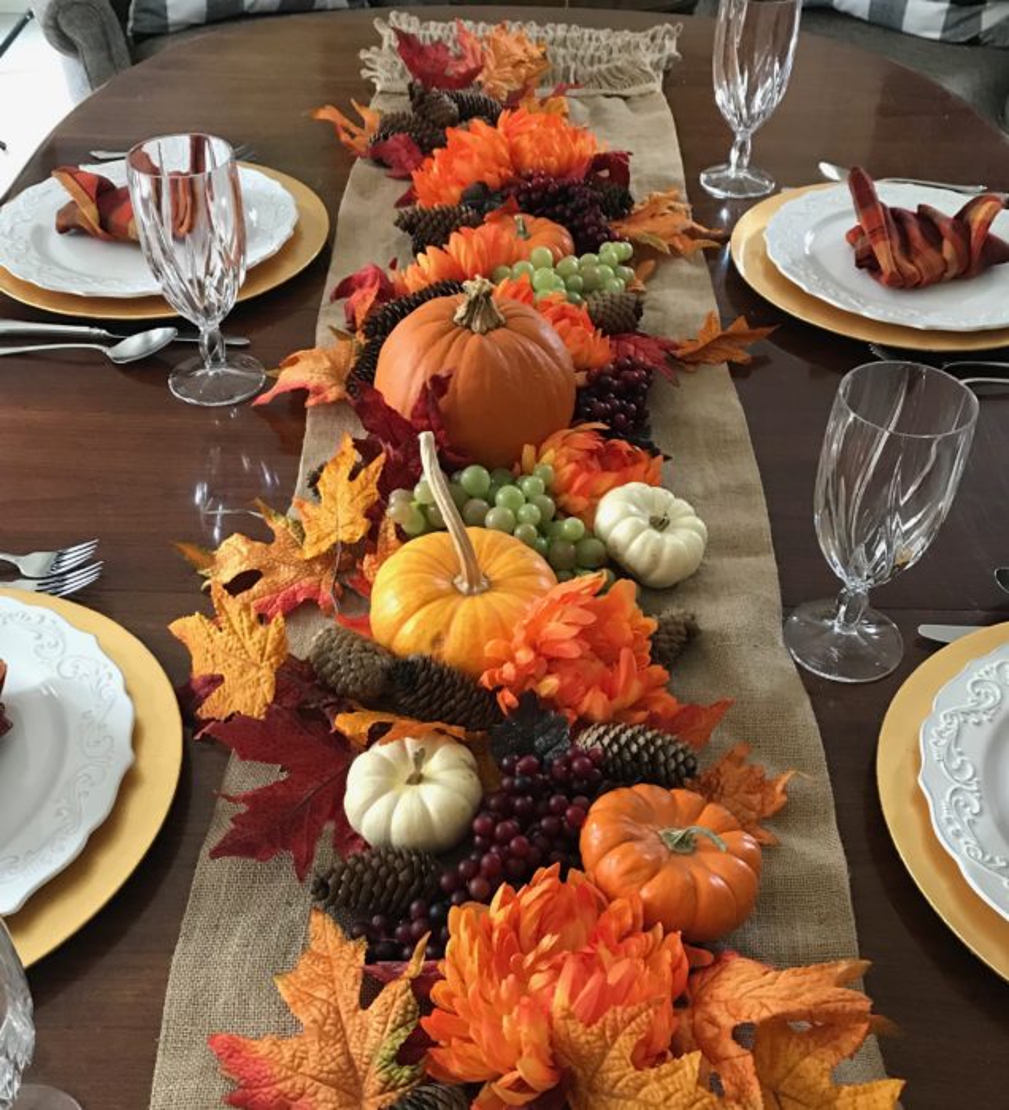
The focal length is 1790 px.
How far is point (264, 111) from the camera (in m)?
1.850
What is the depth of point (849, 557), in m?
1.129
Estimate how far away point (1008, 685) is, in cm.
107.7
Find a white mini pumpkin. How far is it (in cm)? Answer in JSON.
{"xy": [413, 793], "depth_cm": 99.6}
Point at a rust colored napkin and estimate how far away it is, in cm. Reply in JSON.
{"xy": [922, 238], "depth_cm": 147.6}
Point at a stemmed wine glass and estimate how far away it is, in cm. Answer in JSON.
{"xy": [878, 508], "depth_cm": 110.3}
